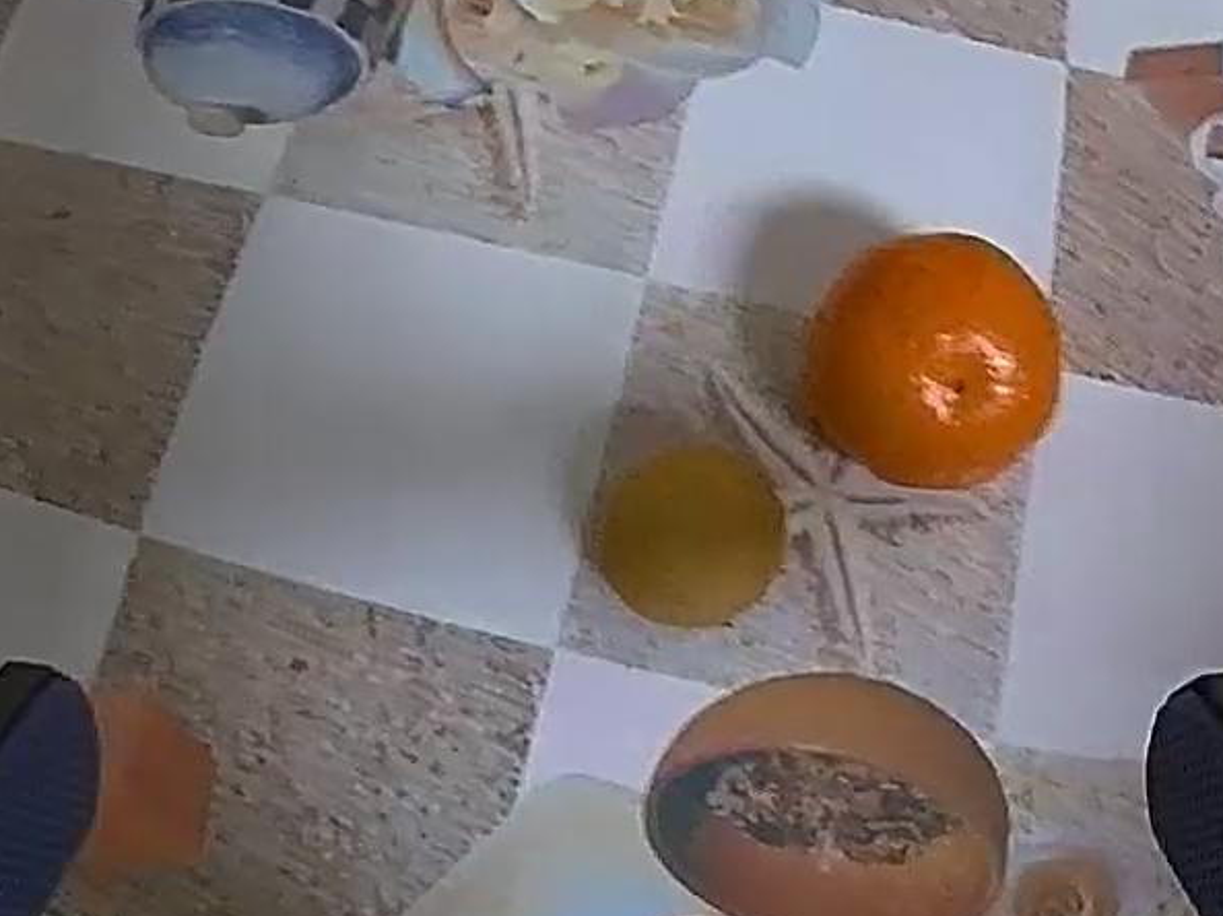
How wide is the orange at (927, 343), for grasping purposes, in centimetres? 3.6
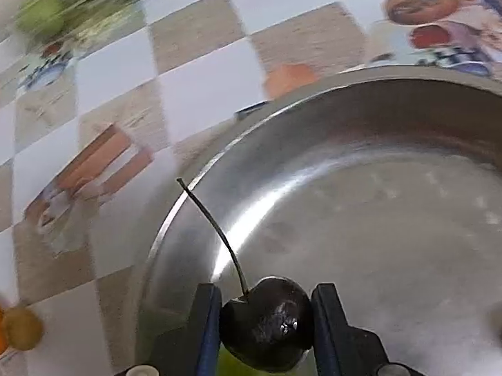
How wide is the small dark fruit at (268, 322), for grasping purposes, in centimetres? 2.6
